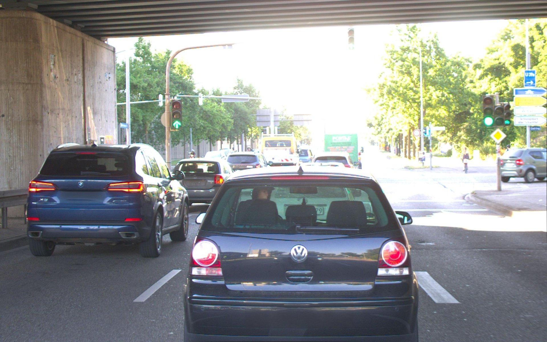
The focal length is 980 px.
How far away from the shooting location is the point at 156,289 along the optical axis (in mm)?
11384

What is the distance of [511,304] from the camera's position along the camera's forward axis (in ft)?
34.0

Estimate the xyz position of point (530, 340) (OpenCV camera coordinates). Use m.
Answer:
(2.20, 1.46, 8.29)

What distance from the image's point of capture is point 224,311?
6.07 m

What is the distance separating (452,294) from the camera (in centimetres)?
1106

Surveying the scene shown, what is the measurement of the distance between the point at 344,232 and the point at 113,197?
26.8ft

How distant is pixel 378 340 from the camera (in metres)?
6.00

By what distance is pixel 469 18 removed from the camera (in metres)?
27.7

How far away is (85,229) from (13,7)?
10823 mm

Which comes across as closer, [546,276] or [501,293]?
[501,293]

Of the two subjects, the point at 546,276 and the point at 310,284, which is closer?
the point at 310,284

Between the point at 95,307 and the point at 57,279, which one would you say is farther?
the point at 57,279

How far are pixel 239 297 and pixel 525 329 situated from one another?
3.73m

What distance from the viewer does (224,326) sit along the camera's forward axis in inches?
240

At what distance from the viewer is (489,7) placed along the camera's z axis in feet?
84.1

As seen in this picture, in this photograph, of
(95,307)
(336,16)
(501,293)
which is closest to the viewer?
(95,307)

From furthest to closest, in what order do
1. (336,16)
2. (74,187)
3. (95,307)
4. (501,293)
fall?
(336,16)
(74,187)
(501,293)
(95,307)

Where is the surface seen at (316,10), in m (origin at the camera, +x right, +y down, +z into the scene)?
(1.18, -4.10, 25.57)

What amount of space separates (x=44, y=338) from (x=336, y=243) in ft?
11.0

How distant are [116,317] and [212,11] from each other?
16.5 meters

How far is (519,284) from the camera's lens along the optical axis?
39.3ft

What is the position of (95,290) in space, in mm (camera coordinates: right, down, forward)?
(-2050, 1417, 11325)

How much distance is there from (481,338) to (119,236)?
6741 mm
